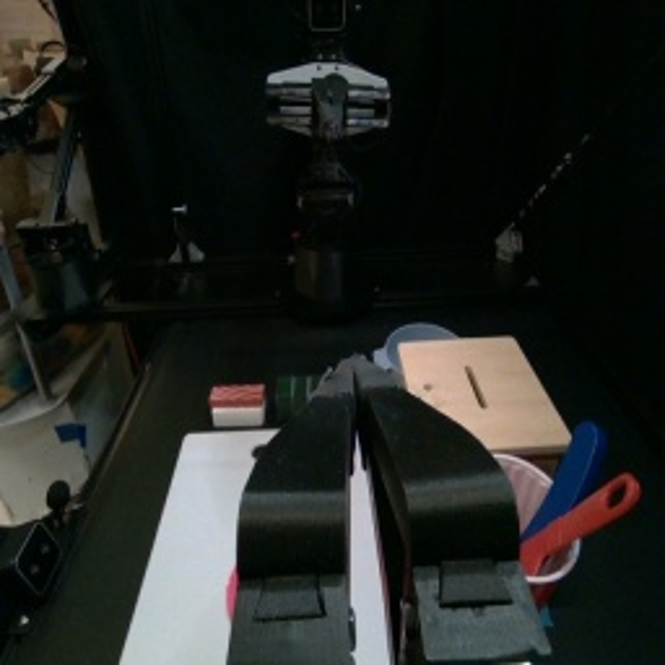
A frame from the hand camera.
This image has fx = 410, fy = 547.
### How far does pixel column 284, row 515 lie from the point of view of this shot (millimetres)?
72 millimetres.

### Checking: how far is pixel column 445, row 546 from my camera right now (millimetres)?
71 millimetres.

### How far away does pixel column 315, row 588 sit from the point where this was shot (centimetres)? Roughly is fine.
7 centimetres.

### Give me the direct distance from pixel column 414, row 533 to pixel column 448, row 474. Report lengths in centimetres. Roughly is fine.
1 centimetre.

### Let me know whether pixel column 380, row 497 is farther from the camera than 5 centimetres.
Yes.

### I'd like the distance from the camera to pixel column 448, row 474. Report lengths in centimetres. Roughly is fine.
8 centimetres.

